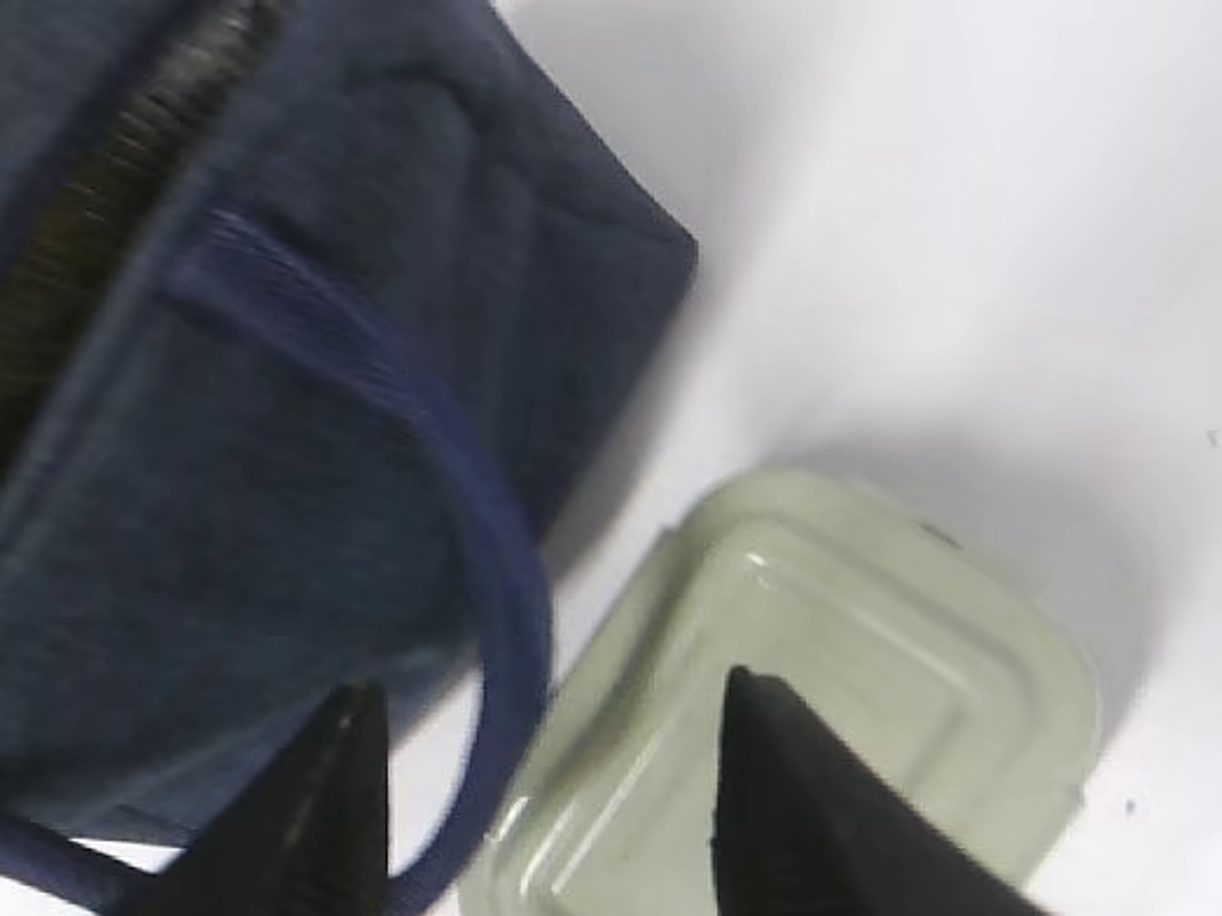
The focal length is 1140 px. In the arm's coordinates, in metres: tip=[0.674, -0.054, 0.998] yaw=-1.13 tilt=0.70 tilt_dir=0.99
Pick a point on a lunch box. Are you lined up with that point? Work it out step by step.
Lunch box: pixel (835, 632)
Going straight down, the gripper lands at: (849, 715)
Offset right in the picture ≈ 0.006 m
Offset up in the picture ≈ 0.020 m
Picture right, in the arm's axes = (cos(yaw), sin(yaw)) = (cos(-1.13), sin(-1.13)) = (0.427, -0.904)
Picture up, in the arm's axes = (-sin(yaw), cos(yaw)) = (0.904, 0.427)
Move = offset right × picture right + offset up × picture up = 0.006 × (0.427, -0.904) + 0.020 × (0.904, 0.427) = (0.021, 0.003) m
Target = tip + move = (0.674, -0.054) + (0.021, 0.003) = (0.695, -0.051) m
Length of the move = √(0.021² + 0.003²) = 0.021 m
Lined up (within 0.02 m)? 0.021 ≥ 0.02, so no
